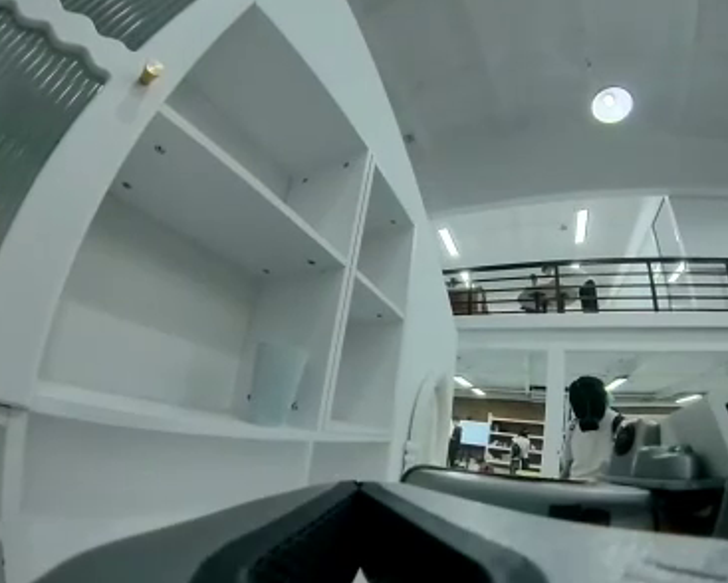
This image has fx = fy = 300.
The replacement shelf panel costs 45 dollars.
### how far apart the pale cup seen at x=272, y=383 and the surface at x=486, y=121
about 4.83 meters

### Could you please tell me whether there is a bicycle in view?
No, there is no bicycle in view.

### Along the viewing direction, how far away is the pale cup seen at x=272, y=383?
about 0.43 meters

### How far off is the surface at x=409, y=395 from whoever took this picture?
about 1.45 meters

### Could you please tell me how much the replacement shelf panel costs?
The replacement shelf panel costs 45 dollars.

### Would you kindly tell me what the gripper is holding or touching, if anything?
Nothing that can be seen.

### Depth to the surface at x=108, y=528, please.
about 0.31 meters

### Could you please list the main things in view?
White shelves, a pale cup-like container, a ceiling lamp, a balcony railing, a white robot with a dark head, and dark gripper parts.

